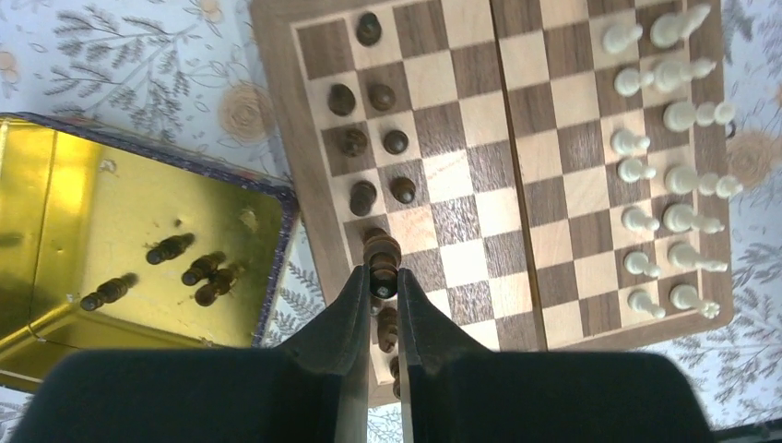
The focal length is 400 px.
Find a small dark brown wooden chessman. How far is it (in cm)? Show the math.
Location: (171, 246)
Opposite edges: (146, 260), (194, 237)
Size in the image = √((194 - 146)² + (260 - 237)²) = 53 px
Physical size ≈ 3.5 cm
Depth = focal length · physical size / size in the image = 400 · 3.5 / 53 = 26.4 cm
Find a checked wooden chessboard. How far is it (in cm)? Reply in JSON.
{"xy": [509, 111], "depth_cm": 25.2}
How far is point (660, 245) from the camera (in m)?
0.278
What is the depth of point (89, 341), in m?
0.296
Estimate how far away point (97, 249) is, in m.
0.281
